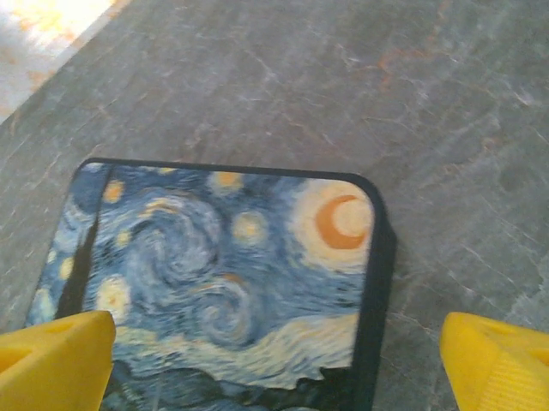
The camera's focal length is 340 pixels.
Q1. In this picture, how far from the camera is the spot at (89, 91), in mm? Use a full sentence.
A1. The range from the camera to the spot at (89, 91) is 346 mm.

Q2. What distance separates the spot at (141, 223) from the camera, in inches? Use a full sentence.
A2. The spot at (141, 223) sits 6.2 in from the camera.

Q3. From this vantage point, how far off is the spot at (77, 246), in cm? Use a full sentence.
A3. The estimated depth of the spot at (77, 246) from the camera is 17.3 cm.

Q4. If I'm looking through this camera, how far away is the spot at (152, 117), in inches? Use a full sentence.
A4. Looking through the camera, the spot at (152, 117) is about 11.5 in away.

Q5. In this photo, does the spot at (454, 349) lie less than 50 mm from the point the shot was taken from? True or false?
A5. False

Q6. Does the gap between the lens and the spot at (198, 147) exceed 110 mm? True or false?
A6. True

